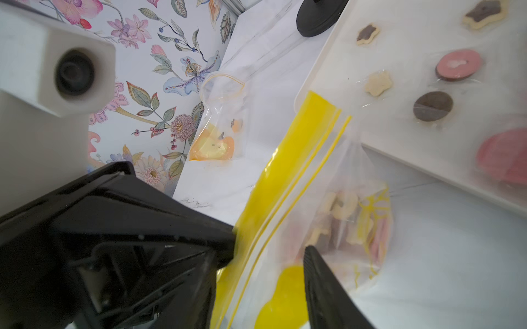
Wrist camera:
For the black stand at column 319, row 13 to get to the ziploc bag at column 218, row 143, it must be dragged across the image to the left.
Vertical direction of the black stand at column 319, row 13 from the ziploc bag at column 218, row 143 in the frame: up
